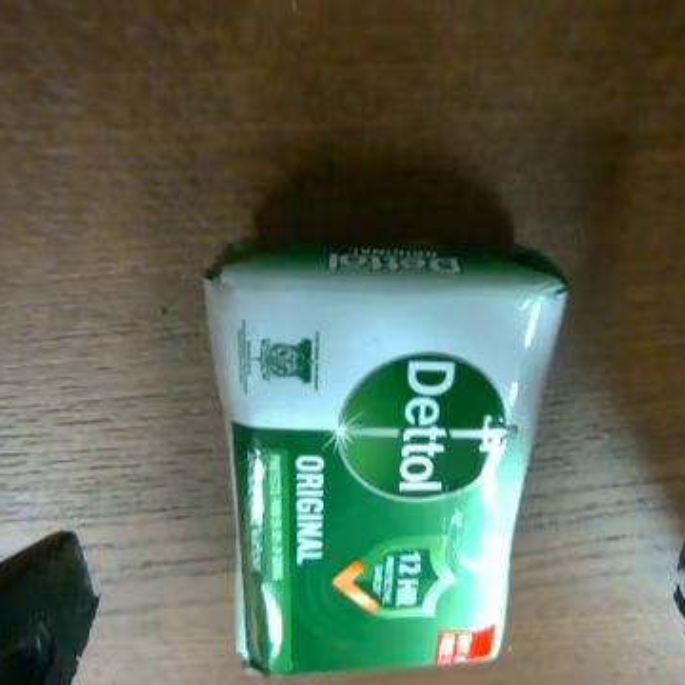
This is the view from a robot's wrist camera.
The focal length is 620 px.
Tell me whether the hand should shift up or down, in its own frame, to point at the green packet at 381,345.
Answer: Up.
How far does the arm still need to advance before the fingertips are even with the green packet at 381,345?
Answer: Roughly 1.5 cm.
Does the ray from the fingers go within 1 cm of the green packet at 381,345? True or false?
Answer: False.
